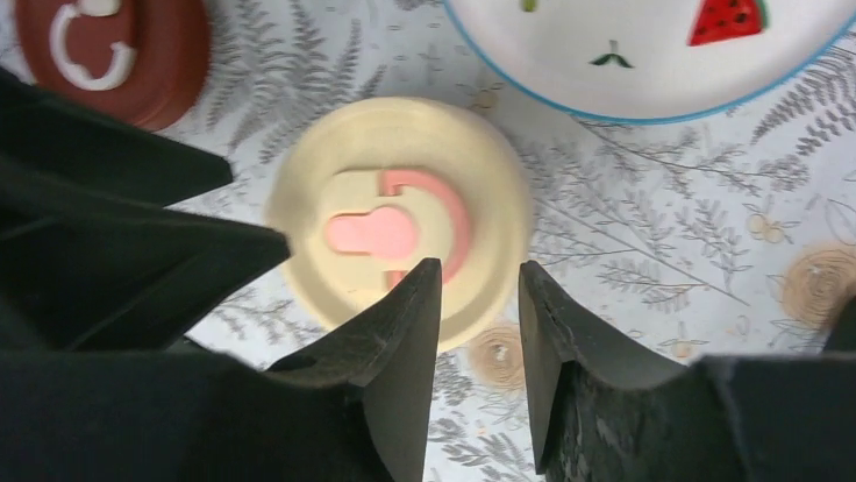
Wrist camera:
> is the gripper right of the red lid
yes
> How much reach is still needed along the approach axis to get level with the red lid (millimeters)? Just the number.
172
